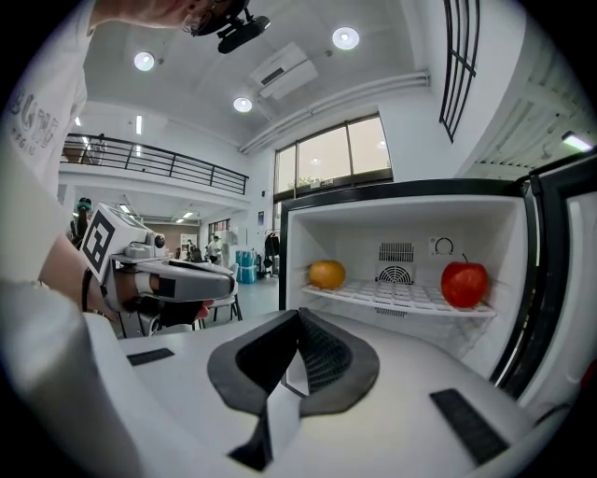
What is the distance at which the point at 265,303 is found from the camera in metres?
2.378

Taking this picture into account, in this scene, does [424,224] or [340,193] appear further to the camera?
[424,224]

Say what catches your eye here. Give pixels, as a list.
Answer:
- apple [465,283]

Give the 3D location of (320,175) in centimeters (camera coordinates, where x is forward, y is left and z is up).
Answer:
(351.7, -58.2, 163.4)

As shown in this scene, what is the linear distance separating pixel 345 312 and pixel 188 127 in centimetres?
555.2

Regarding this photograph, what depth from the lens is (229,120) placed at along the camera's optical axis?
142.88 inches

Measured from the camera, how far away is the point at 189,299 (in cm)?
11.1

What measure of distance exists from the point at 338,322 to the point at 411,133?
3.665m

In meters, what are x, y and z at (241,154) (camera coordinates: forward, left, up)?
(4.380, 2.049, 2.969)

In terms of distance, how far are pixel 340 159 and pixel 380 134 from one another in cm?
113.8

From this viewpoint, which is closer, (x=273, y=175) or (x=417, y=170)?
(x=417, y=170)

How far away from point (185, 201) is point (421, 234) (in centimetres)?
522.7

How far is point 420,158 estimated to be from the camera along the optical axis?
1.939m

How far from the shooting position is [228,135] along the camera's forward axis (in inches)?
149.39

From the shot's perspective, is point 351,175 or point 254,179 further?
point 254,179

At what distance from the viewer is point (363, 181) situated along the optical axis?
287.5 cm

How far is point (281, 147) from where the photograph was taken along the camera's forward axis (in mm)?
4261

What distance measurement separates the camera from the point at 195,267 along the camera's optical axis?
145mm
